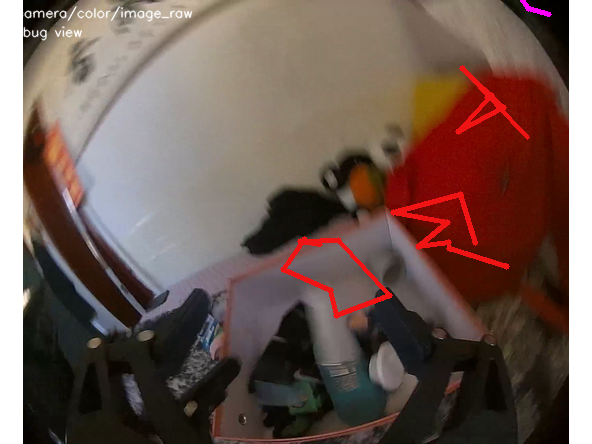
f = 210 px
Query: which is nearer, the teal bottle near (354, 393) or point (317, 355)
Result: the teal bottle near (354, 393)
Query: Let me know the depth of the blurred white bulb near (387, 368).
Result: roughly 0.203 meters
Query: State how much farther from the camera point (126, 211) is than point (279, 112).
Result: roughly 0.185 meters
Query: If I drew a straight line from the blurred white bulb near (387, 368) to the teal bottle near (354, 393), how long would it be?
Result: roughly 0.056 meters
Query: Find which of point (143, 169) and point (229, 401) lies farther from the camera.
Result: point (143, 169)
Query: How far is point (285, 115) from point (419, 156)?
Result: roughly 0.432 meters
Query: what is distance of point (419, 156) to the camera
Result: roughly 0.323 meters
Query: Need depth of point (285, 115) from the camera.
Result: roughly 0.585 meters
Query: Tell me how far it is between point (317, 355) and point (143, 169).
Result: roughly 0.864 meters
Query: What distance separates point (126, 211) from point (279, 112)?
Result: roughly 0.816 meters
